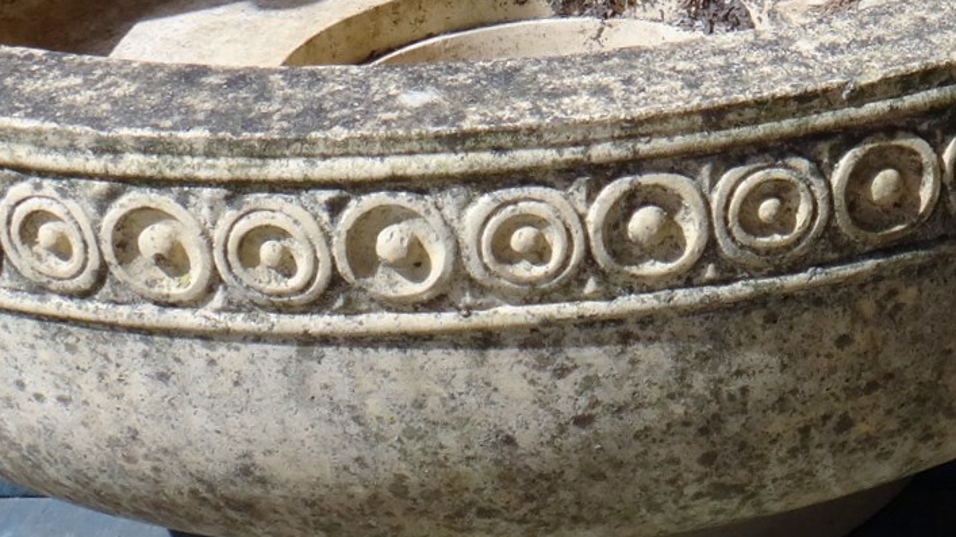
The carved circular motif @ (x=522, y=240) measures 0.05 m across.
